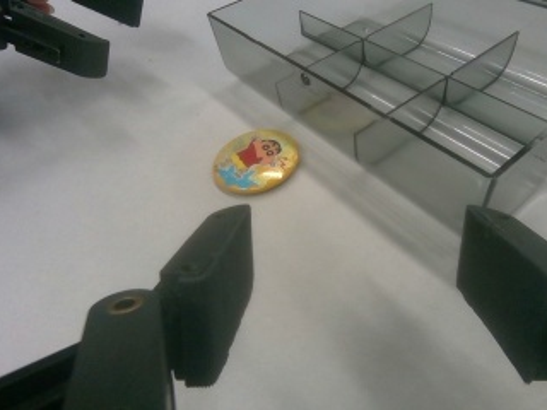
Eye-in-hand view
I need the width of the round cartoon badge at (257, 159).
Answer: roughly 4.3 cm
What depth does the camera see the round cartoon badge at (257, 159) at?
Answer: Looks like 18.1 cm.
